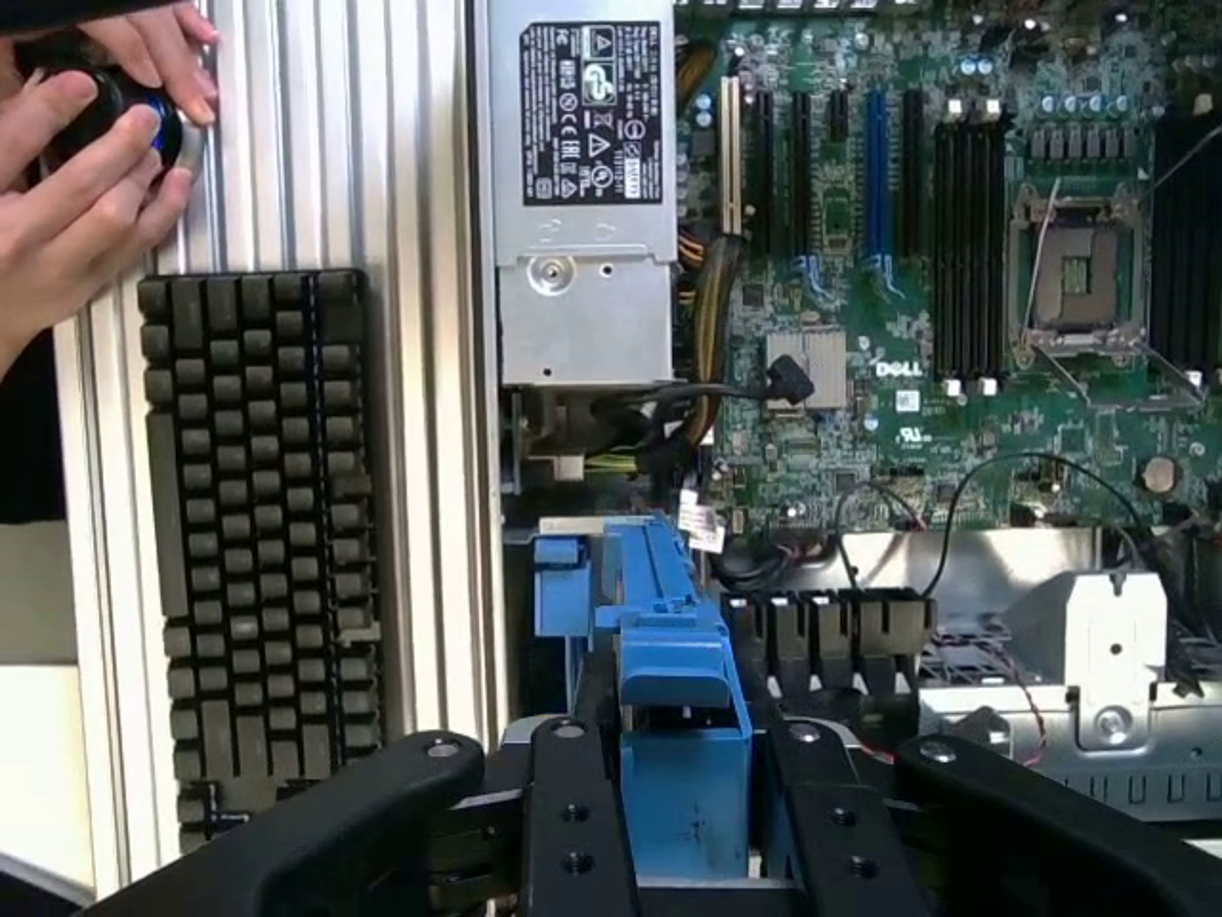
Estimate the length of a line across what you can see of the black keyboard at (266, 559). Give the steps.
Physical size ≈ 12.0 cm
Opposite edges: (159, 564), (373, 556)
Size in pixels = √((373 - 159)² + (564 - 556)²) = 214 px
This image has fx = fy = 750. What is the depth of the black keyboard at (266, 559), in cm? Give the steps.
Distance = focal length × physical size / size in pixels = 750 × 12.0 / 214 = 42.1 cm
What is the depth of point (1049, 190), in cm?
42.0
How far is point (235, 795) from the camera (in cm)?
44.0
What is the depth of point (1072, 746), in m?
0.362
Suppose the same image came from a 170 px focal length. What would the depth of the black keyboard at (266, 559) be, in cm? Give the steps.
Distance = focal length × physical size / size in pixels = 170 × 12.0 / 214 = 9.5 cm
